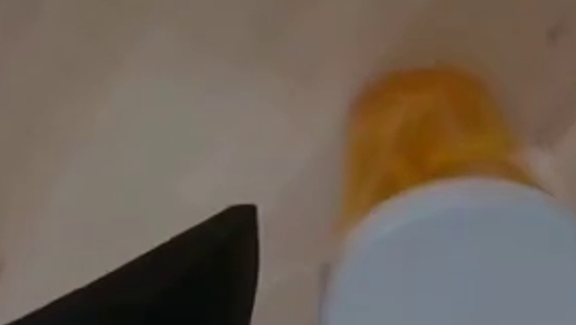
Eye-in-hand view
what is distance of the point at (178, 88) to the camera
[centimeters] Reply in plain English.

That's 15.6cm.

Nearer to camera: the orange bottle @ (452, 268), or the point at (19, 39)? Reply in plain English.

Going with the orange bottle @ (452, 268).

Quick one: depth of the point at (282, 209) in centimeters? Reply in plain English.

Roughly 16.8cm from the viewpoint.

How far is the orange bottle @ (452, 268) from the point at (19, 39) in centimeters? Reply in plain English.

That's roughly 11.1cm.

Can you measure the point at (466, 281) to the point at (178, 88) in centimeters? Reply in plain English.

My estimate is 8.8cm.

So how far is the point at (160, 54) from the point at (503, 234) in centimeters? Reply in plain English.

9.2cm

